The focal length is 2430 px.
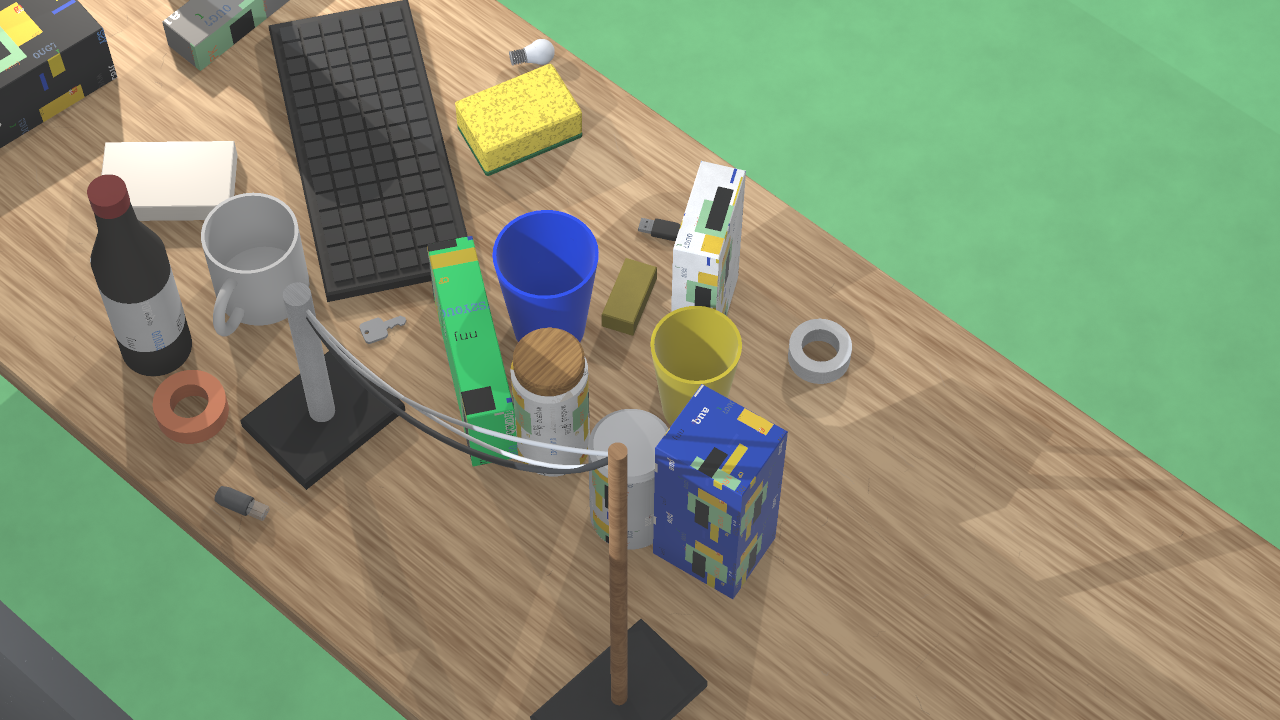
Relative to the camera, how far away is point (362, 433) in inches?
78.78

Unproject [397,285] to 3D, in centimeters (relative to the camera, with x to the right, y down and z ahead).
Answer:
(-20.8, -6.4, 208.6)

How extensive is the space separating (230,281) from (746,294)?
1.436 ft

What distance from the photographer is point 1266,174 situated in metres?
2.93

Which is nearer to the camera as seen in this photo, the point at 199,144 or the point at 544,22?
the point at 199,144

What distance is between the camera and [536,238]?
2.02 metres

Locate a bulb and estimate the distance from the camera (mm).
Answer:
(533, 53), 2198 mm

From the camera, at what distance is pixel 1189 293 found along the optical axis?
2.84m

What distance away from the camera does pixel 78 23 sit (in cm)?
214.5

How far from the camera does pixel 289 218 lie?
2.04 m

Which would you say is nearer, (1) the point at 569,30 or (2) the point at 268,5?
(2) the point at 268,5

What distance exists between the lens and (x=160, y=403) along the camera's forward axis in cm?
201.0

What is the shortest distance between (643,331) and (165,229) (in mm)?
430

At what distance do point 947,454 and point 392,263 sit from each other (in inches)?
19.65

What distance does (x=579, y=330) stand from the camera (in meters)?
2.04

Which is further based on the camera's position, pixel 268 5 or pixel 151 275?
pixel 268 5

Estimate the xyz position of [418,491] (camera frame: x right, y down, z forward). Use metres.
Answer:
(-0.181, 0.108, 1.991)

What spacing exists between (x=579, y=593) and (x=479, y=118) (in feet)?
1.49
